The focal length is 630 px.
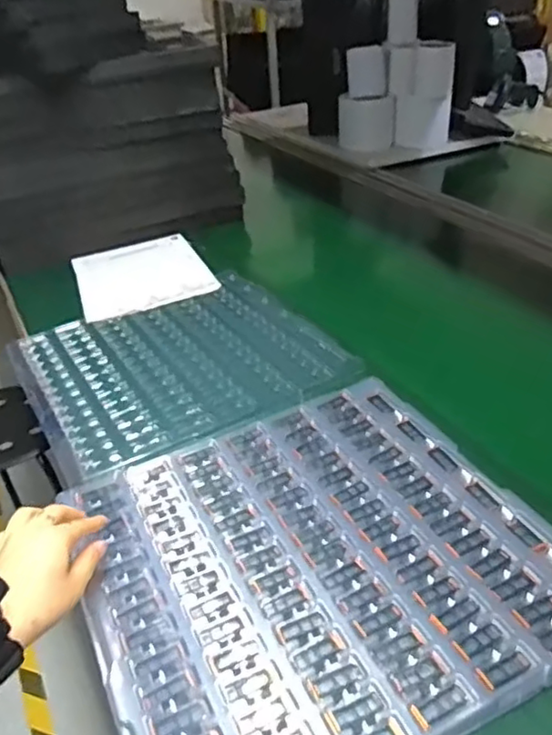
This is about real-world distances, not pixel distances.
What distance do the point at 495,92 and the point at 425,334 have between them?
32.09 inches

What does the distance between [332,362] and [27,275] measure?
707 mm

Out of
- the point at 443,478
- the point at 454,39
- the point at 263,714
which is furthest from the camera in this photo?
the point at 454,39

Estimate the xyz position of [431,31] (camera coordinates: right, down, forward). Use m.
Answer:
(0.386, -0.818, 1.675)

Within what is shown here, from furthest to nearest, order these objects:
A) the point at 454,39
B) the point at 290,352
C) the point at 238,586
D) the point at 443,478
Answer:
the point at 454,39 > the point at 290,352 > the point at 443,478 > the point at 238,586

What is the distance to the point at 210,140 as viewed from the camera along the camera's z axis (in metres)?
1.235

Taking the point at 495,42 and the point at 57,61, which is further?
the point at 495,42

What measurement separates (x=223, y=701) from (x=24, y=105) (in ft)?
3.232

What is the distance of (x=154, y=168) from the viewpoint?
4.021 feet

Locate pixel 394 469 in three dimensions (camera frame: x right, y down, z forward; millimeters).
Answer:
(121, 105, 631)

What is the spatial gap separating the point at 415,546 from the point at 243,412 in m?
0.303

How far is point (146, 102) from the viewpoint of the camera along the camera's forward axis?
3.742 feet

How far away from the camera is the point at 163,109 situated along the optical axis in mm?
1159

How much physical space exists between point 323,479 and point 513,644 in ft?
0.790

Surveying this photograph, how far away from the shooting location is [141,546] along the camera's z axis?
1.896ft

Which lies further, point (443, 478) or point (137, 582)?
point (443, 478)

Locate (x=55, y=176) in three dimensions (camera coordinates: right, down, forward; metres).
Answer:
(-0.384, -0.326, 1.168)

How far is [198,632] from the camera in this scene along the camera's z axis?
490mm

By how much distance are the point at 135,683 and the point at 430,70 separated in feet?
5.199

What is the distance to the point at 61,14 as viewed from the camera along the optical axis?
3.268 feet

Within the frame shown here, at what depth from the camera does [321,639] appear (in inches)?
18.61

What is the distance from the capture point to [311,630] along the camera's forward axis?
0.480m
